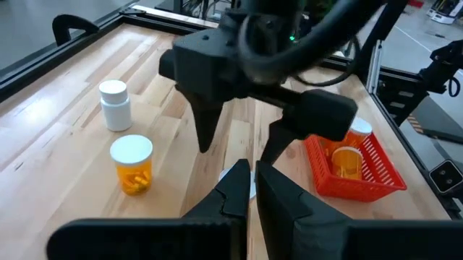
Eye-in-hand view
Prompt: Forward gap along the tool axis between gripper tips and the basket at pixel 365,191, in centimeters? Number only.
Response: 18.0

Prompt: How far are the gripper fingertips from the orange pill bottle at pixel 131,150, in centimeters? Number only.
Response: 19.4

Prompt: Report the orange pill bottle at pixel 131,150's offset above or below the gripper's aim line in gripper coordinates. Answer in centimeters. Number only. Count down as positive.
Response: 5.3

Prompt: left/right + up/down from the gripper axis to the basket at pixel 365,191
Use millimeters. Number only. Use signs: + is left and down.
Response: -174, 133

